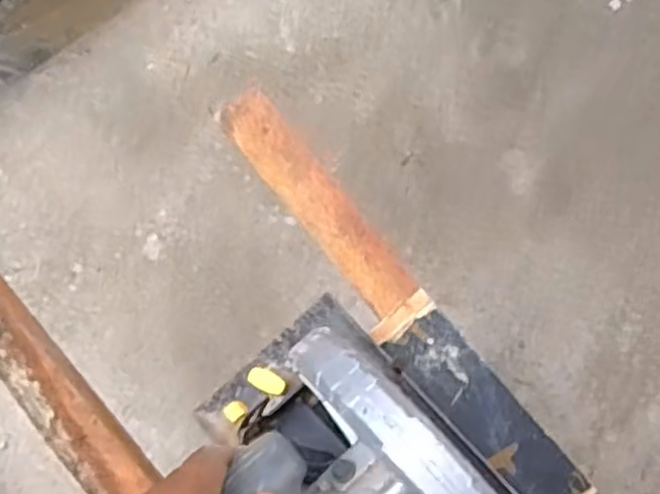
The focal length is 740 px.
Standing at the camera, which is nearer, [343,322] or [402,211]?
[343,322]

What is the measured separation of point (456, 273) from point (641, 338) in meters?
0.23

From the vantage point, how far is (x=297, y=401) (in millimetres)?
562

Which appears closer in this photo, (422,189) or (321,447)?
(321,447)

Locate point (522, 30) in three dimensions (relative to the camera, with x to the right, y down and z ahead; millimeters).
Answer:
(231, -256, 882)

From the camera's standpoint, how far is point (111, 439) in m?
0.58

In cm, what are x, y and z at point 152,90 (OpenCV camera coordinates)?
(-18.9, -16.8, 86.6)

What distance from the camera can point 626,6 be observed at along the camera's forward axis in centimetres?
89.1

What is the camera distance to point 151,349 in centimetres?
81.1

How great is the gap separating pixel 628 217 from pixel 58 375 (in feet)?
2.04

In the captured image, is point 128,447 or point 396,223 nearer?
point 128,447

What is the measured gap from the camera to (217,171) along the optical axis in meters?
0.85

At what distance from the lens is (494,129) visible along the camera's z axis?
2.814 feet

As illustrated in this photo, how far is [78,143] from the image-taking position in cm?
85.0

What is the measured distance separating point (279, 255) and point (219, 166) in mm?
120

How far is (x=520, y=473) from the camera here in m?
0.56

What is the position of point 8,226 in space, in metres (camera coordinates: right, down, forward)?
(-0.329, -0.017, 0.830)

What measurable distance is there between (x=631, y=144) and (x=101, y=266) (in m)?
0.62

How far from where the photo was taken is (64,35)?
2.932ft

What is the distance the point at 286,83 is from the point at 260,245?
18.9cm

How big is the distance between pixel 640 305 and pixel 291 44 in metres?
0.50
